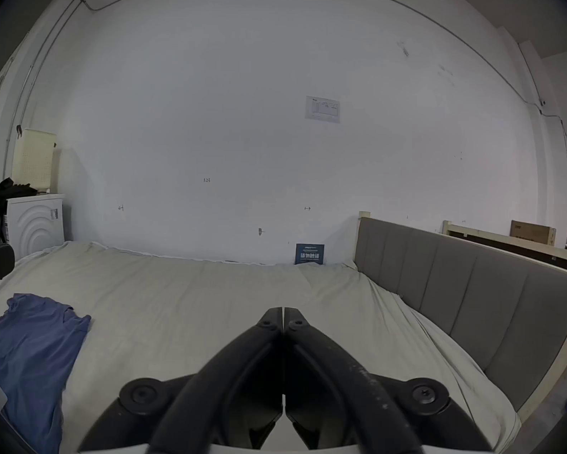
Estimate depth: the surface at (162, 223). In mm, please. Somewhere near 1134 millimetres.
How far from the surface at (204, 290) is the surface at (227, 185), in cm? Estimated: 63.6 centimetres.
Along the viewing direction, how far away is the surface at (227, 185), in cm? Roughly 114.2 centimetres.
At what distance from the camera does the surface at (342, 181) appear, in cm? I'd say 119.7 centimetres.
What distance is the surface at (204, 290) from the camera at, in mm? The surface at (204, 290) sits about 737 millimetres away.
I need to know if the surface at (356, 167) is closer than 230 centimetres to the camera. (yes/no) yes
